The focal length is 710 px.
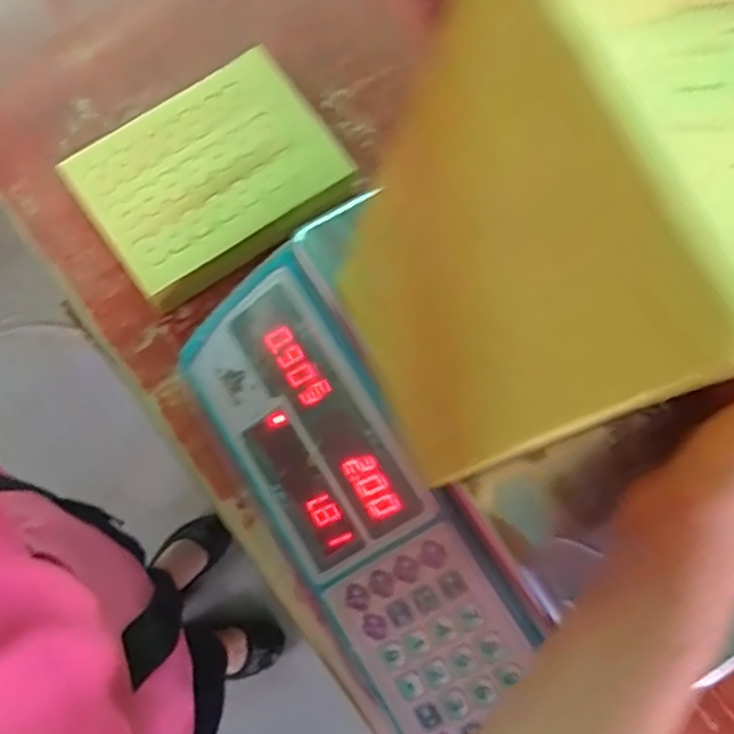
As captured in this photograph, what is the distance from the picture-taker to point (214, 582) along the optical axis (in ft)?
4.021

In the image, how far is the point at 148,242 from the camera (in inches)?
17.76

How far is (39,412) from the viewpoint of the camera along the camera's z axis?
1.360 meters

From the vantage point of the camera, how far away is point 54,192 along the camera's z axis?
48.5 cm

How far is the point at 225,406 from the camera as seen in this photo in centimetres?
41.7

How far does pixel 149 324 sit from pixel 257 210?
10.4cm

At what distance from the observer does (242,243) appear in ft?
1.496

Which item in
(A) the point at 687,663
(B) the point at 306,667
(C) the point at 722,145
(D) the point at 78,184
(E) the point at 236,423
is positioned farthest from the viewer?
(B) the point at 306,667

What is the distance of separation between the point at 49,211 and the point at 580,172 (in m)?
0.423

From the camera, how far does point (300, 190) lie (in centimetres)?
46.8

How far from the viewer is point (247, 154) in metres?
0.474

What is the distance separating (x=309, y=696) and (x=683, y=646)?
1031 mm

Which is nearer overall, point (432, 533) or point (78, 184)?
point (432, 533)

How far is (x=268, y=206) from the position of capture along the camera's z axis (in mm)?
466

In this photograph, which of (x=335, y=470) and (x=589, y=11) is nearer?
(x=589, y=11)

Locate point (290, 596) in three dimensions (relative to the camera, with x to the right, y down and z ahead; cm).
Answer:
(-4.9, 14.1, 42.4)

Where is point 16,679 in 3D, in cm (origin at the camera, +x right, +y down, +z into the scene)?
(-11.6, 10.4, 21.8)

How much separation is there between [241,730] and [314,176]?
1037 mm

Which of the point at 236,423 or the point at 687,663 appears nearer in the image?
the point at 687,663

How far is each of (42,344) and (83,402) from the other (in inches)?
5.54

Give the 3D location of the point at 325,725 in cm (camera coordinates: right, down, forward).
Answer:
(-7.3, 59.5, 114.1)

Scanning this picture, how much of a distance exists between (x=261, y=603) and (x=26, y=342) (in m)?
0.682

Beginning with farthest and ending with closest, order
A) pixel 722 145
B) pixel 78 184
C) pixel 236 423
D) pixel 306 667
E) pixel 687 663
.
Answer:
1. pixel 306 667
2. pixel 78 184
3. pixel 236 423
4. pixel 687 663
5. pixel 722 145
